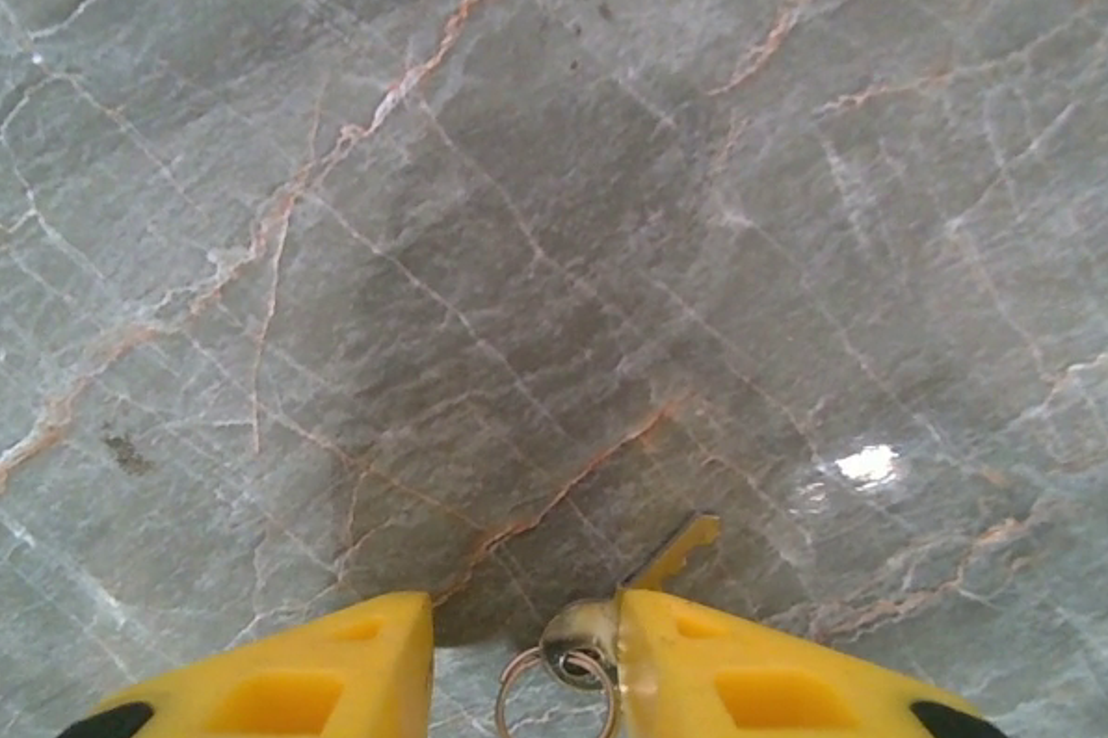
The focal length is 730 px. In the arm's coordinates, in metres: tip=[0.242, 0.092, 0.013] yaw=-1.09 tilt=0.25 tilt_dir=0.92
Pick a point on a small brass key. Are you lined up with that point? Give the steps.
Small brass key: pixel (670, 554)
Spot straight below the gripper: (528, 616)
Offset right in the picture ≈ 0.019 m
Offset up in the picture ≈ 0.010 m
Picture right, in the arm's axes = (cos(yaw), sin(yaw)) = (cos(-1.09), sin(-1.09)) = (0.462, -0.887)
Picture up, in the arm's axes = (-sin(yaw), cos(yaw)) = (0.887, 0.462)
Move = offset right × picture right + offset up × picture up = 0.019 × (0.462, -0.887) + 0.010 × (0.887, 0.462) = (0.018, -0.012) m
Goal = tip + move = (0.242, 0.092) + (0.018, -0.012) = (0.260, 0.080) m
Distance to move = √(0.018² + (-0.012)²) = 0.022 m
Lined up (within 0.02 m)? 0.022 ≥ 0.02, so no
